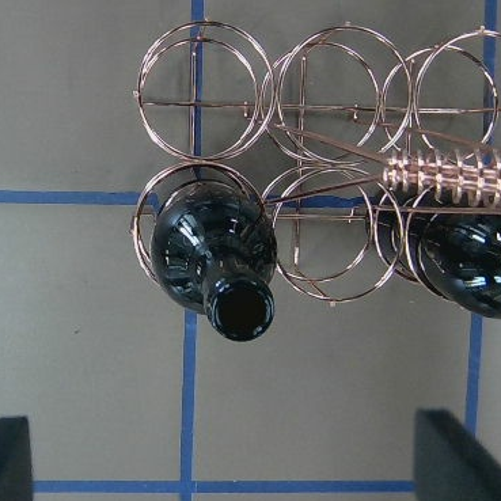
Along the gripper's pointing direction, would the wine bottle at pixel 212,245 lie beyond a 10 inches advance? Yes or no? no
